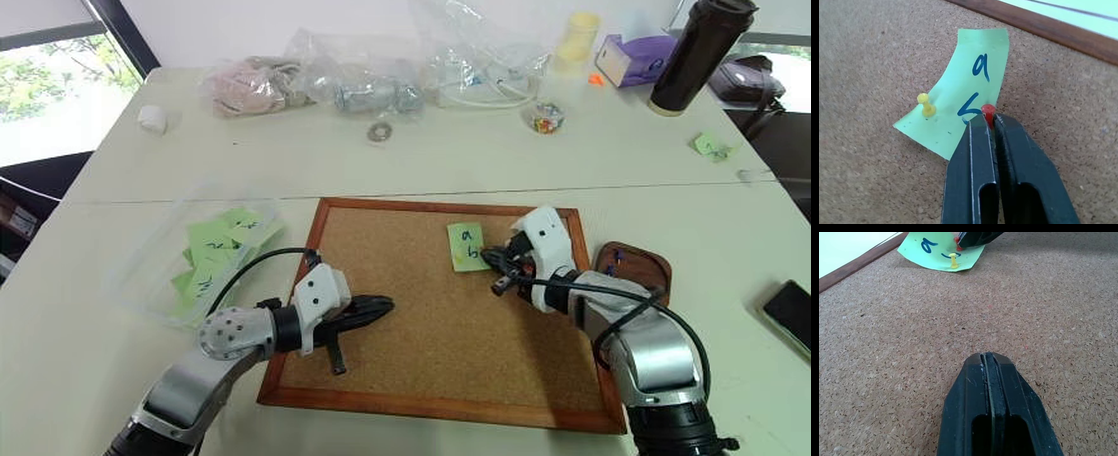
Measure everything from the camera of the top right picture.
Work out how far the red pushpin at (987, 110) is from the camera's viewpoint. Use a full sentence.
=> The range from the camera to the red pushpin at (987, 110) is 0.11 metres.
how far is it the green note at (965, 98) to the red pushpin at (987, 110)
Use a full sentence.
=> The red pushpin at (987, 110) lies at a distance from the green note at (965, 98) of about 0.02 metres.
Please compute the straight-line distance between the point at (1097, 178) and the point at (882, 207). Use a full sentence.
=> The vector from the point at (1097, 178) to the point at (882, 207) has a length of 0.10 metres.
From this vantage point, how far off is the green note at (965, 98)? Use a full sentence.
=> Measured from the camera, the green note at (965, 98) is 0.12 metres away.
